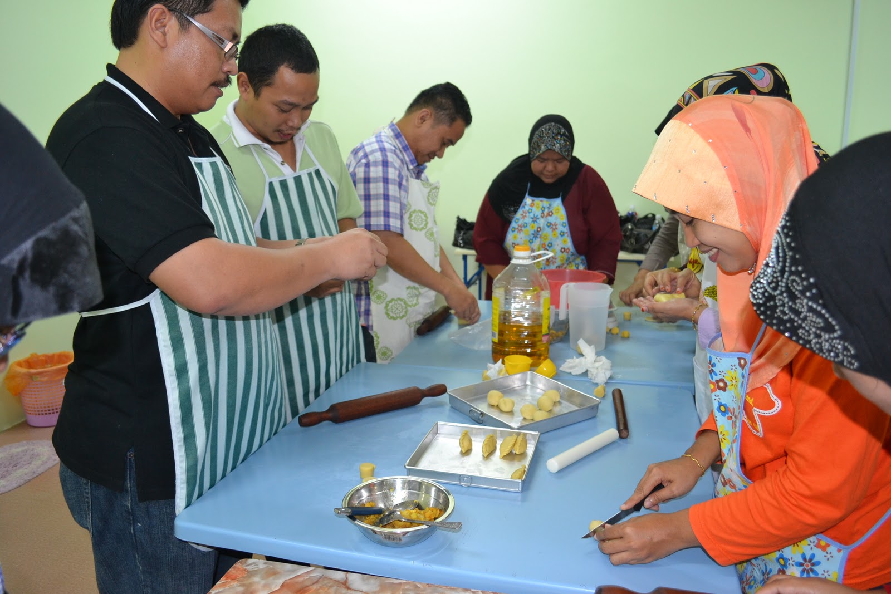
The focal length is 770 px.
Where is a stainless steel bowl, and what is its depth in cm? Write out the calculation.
Position in the image: (393, 496)
Edge pixels: (343, 506), (454, 503)
Span in the image = √((454 - 343)² + (506 - 503)²) = 111 px
Actual span ≈ 21.8 cm
Distance from the camera = focal length × actual span / span in the image = 770 × 21.8 / 111 = 151.2 cm
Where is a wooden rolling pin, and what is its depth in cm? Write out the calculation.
Position in the image: (372, 405)
Edge pixels: (297, 421), (445, 387)
Span in the image = √((445 - 297)² + (421 - 387)²) = 152 px
Actual span ≈ 37.0 cm
Distance from the camera = focal length × actual span / span in the image = 770 × 37.0 / 152 = 187.4 cm
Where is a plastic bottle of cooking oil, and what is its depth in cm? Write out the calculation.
Position in the image: (521, 308)
Edge pixels: (519, 353), (524, 246)
Span in the image = √((524 - 519)² + (353 - 246)²) = 107 px
Actual span ≈ 32.6 cm
Distance from the camera = focal length × actual span / span in the image = 770 × 32.6 / 107 = 234.6 cm
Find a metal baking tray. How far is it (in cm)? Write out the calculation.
Position in the image: (521, 396)
Edge pixels: (448, 398), (598, 405)
Span in the image = √((598 - 448)² + (405 - 398)²) = 150 px
Actual span ≈ 37.9 cm
Distance from the camera = focal length × actual span / span in the image = 770 × 37.9 / 150 = 194.6 cm
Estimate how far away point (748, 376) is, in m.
1.449
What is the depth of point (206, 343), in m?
1.601
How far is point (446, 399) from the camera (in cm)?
200.6
